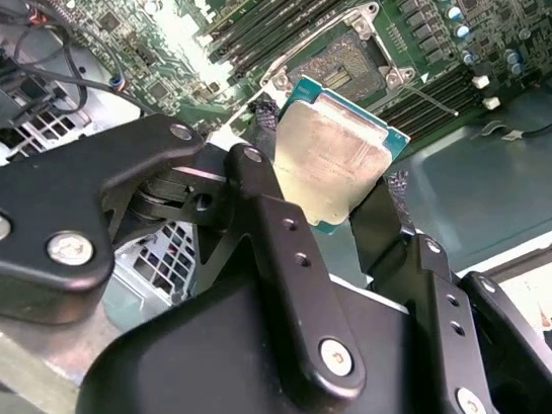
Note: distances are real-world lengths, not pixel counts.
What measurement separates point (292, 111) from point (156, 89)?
0.721 feet

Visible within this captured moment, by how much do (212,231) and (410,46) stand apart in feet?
0.798

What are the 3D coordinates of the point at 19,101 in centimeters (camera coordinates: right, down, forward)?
(-16.2, -6.7, 25.6)

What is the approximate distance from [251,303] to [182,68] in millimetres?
275

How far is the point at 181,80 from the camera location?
0.314m

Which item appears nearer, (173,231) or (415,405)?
(415,405)

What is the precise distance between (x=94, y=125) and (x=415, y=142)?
0.908 feet

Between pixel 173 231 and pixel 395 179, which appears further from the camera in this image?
pixel 173 231

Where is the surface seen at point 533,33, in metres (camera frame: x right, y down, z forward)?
(0.185, -0.124, 0.274)

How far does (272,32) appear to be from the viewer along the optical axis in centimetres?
28.4

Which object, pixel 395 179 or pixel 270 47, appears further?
pixel 270 47

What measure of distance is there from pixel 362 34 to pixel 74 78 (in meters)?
0.215

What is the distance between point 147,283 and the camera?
33.2 cm

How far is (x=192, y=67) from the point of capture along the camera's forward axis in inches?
12.10

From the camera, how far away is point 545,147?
0.819 ft

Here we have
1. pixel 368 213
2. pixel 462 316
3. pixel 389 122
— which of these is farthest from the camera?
pixel 389 122

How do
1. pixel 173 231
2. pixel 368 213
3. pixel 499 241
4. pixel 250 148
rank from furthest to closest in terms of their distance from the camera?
pixel 173 231 > pixel 499 241 > pixel 368 213 > pixel 250 148

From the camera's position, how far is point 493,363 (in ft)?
0.318

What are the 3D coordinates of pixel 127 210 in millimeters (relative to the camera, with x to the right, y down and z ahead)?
(-37, 1, 101)

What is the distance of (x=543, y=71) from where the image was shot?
0.287m

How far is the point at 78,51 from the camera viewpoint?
12.55 inches

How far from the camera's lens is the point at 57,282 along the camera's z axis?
0.189 ft

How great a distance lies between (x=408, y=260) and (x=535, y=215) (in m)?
0.147
